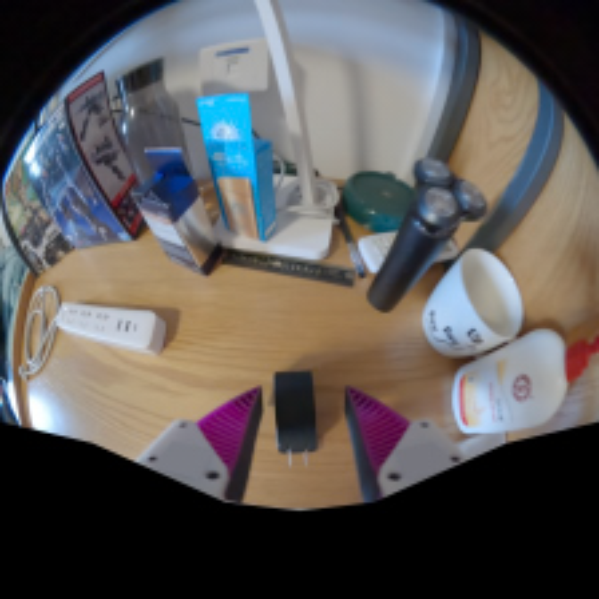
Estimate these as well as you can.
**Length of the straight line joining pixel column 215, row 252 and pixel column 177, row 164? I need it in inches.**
About 4.7 inches

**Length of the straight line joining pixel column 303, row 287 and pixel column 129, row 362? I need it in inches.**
About 8.8 inches

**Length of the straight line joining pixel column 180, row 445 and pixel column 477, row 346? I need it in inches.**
About 9.1 inches

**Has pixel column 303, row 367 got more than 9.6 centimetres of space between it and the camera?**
Yes

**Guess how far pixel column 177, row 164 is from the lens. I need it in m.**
About 0.159 metres

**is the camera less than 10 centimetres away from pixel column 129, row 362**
No

